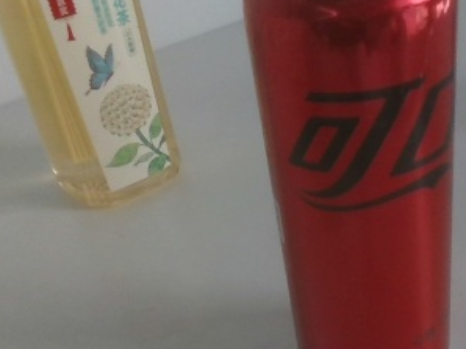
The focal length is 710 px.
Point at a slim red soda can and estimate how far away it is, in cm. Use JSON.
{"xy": [349, 38], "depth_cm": 16.2}
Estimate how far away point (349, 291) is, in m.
0.215
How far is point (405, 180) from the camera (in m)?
0.190
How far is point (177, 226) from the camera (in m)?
0.359
